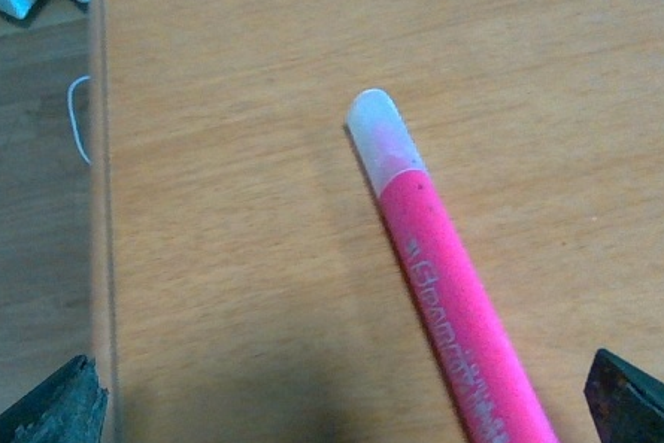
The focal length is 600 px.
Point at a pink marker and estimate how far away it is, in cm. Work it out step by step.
Location: (461, 334)
Opposite edges: (437, 358), (503, 326)
Apparent size = sqrt((503 - 437)**2 + (358 - 326)**2) = 73 px
Real size ~ 1.6 cm
Depth = focal length * real size / apparent size = 600 * 1.6 / 73 = 13.2 cm
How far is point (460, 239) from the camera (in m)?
0.150
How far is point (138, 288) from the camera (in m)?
0.171
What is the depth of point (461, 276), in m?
0.140
